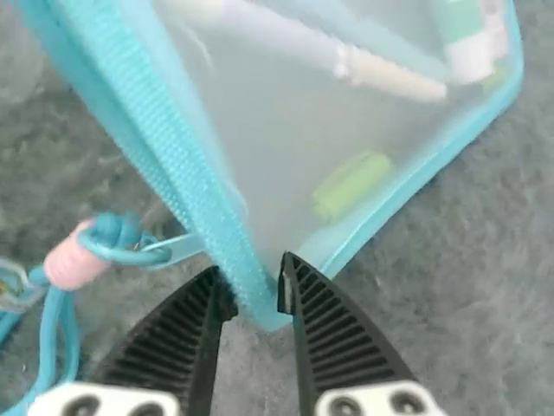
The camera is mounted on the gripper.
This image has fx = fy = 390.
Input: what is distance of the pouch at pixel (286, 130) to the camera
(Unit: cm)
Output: 17.1 centimeters.
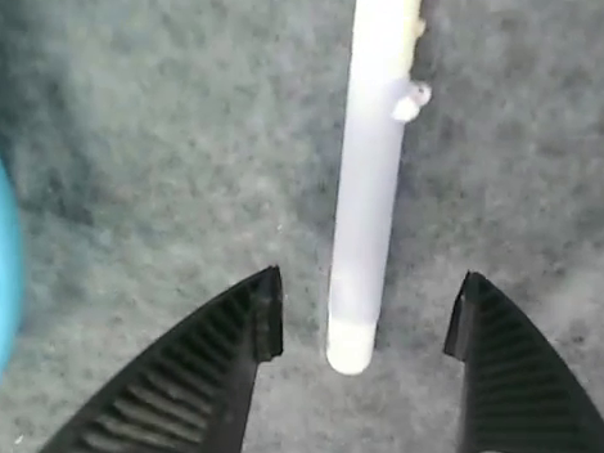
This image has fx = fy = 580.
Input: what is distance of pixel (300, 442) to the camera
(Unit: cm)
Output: 16.1 centimeters.
